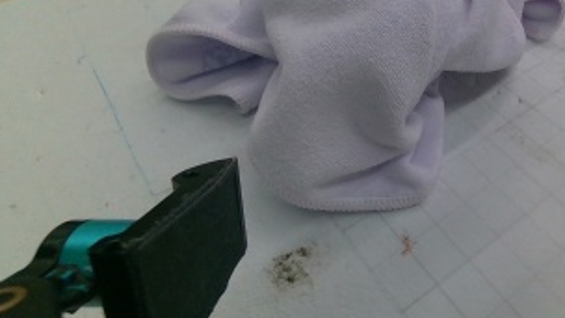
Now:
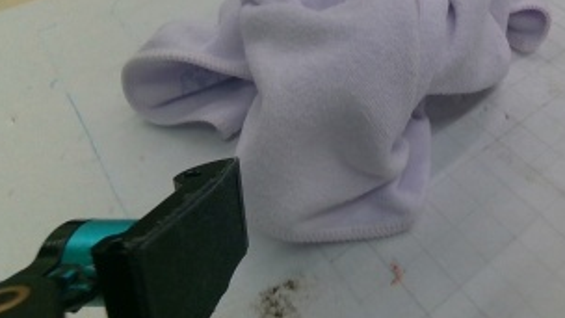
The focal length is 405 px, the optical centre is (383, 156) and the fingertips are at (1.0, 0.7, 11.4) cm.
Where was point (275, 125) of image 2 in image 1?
[295, 90]
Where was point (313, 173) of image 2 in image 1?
[329, 140]
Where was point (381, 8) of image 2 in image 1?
out of view
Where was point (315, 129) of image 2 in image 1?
[332, 95]
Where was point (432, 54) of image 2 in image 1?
[448, 29]
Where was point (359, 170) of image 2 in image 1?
[373, 140]
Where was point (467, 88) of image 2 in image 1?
[482, 66]
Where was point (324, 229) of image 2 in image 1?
[337, 199]
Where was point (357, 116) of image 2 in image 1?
[374, 82]
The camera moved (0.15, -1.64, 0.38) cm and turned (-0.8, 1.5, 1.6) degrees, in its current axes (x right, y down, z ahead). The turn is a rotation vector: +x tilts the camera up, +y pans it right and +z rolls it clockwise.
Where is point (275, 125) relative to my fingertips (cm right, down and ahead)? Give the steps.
Same point in image 1: (295, 90)
Lens distortion: small
With the camera's turn undone = (295, 90) rotated by (0.8, -1.5, -1.6) degrees = (282, 86)
Disparity in y = 86 - 125 = -39 px
Pixels from centre = 86 - 156 = -70 px
Depth = (focal length · move down - pixels from centre · move ahead) / disparity = (405 · (-1.64) - (-70) · 0.38) / (-39) = (-664.2 - (-26.6)) / (-39) = -637.6 / (-39) = 16.3 cm
Right of the camera = (x - centre x) · depth / focal length = (275 - 383) · 16.3 / 405 = -4.3 cm
Down from the camera = (y - centre y) · depth / focal length = (125 - 156) · 16.3 / 405 = -1.2 cm
Offset = (right, down, depth) - fingertips = (-4.3, -1.2, 16.3) - (1.0, 0.7, 11.4) = (-5.3, -1.9, 4.9) cm
Would the fingertips close on that exact spot? no
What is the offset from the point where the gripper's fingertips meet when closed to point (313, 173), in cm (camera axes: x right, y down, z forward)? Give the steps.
Same point in image 1: (329, 140)
Lens distortion: small
With the camera's turn undone = (329, 140) rotated by (0.8, -1.5, -1.6) degrees = (318, 136)
Disparity in y = 136 - 173 = -37 px
Pixels from centre = 136 - 156 = -20 px
Depth = (focal length · move down - pixels from centre · move ahead) / disparity = (405 · (-1.64) - (-20) · 0.38) / (-37) = (-664.2 - (-7.6)) / (-37) = -656.6 / (-37) = 17.7 cm
Right of the camera = (x - centre x) · depth / focal length = (313 - 383) · 17.7 / 405 = -3.1 cm
Down from the camera = (y - centre y) · depth / focal length = (173 - 156) · 17.7 / 405 = 0.7 cm
Offset = (right, down, depth) - fingertips = (-3.1, 0.7, 17.7) - (1.0, 0.7, 11.4) = (-4.1, 0.0, 6.3) cm
Would the fingertips close on that exact spot? no
